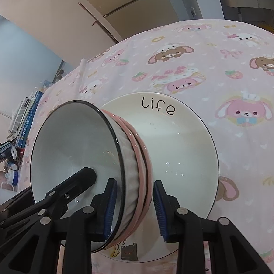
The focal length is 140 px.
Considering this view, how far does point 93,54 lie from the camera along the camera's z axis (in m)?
1.558

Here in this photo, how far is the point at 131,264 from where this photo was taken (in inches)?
5.52

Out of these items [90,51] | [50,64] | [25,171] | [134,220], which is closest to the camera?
[134,220]

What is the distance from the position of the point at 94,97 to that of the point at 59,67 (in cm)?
368.0

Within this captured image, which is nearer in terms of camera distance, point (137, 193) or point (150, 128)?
point (137, 193)

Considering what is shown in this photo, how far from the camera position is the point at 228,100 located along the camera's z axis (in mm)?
168

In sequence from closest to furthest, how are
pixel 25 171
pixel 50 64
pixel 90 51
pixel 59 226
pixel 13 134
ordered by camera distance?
pixel 59 226 < pixel 25 171 < pixel 13 134 < pixel 90 51 < pixel 50 64

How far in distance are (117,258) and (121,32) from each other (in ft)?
4.364

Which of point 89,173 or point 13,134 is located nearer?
point 89,173

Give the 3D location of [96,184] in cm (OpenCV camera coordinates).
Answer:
(-4.0, 4.8, 13.4)

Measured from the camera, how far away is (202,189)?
0.364 feet

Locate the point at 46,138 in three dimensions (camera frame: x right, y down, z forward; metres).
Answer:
(-0.089, 0.000, 0.120)

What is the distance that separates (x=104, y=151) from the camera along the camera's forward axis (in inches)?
5.02

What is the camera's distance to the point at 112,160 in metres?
0.126

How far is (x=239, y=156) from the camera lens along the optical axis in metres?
0.137

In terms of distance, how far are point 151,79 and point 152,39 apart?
0.540 feet

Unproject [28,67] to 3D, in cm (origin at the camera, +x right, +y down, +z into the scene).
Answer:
(-225.7, -152.3, 211.2)

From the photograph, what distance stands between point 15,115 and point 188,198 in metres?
0.792

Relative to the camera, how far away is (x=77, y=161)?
14.0 cm

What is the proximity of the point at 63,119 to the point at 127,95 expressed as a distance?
3.84 inches

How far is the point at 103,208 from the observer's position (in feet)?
0.250

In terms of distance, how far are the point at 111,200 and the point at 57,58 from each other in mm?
4077

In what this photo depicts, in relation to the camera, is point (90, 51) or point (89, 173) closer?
point (89, 173)
